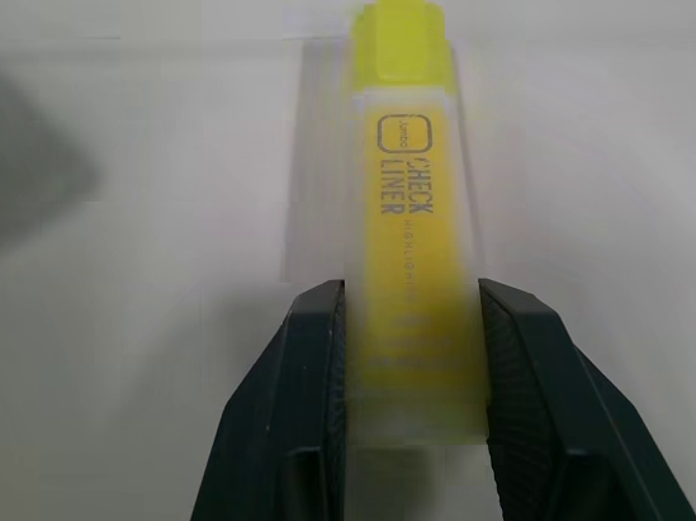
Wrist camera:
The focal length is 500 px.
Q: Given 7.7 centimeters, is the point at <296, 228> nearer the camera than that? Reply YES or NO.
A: NO.
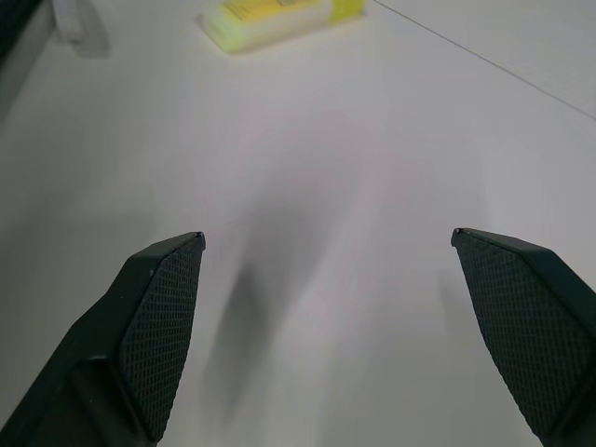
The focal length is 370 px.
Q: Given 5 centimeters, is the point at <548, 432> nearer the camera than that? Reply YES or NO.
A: NO.
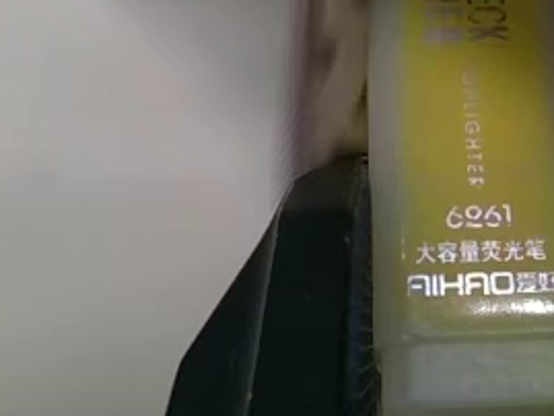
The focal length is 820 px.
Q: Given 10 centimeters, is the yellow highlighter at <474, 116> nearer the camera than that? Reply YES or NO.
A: YES.
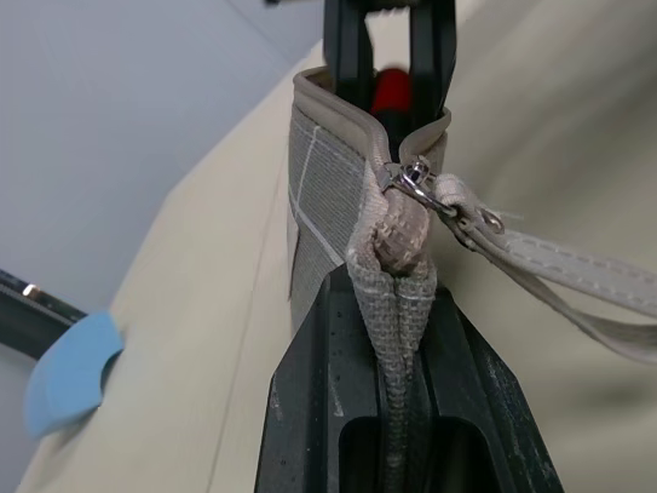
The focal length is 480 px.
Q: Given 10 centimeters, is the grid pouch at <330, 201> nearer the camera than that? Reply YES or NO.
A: NO.
